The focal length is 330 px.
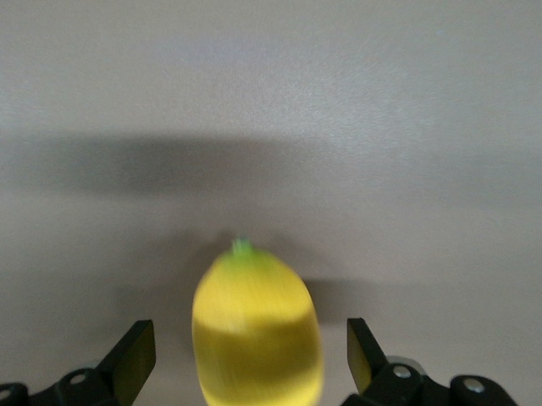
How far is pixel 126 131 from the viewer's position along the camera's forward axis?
16.1cm

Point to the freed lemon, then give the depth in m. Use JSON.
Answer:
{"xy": [257, 330], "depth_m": 0.131}

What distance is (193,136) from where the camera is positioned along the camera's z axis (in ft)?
0.534

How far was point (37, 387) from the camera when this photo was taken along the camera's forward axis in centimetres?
19.1

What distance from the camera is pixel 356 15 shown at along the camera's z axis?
153mm

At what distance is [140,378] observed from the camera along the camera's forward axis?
0.132 meters

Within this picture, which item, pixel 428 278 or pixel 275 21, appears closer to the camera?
pixel 275 21

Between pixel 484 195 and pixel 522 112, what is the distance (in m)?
0.045

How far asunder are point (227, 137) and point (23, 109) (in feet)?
0.327

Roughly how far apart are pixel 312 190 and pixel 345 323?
80 millimetres

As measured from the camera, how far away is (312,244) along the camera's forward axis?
0.580ft

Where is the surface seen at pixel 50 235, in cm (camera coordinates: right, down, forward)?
(-11.8, 1.7, 17.2)

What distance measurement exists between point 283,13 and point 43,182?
145 mm

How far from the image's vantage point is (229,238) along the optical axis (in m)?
0.175

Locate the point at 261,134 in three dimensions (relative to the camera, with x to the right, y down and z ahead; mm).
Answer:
(-6, -35, 163)

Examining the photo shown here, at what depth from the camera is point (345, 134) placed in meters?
0.164

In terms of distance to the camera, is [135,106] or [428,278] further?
[428,278]
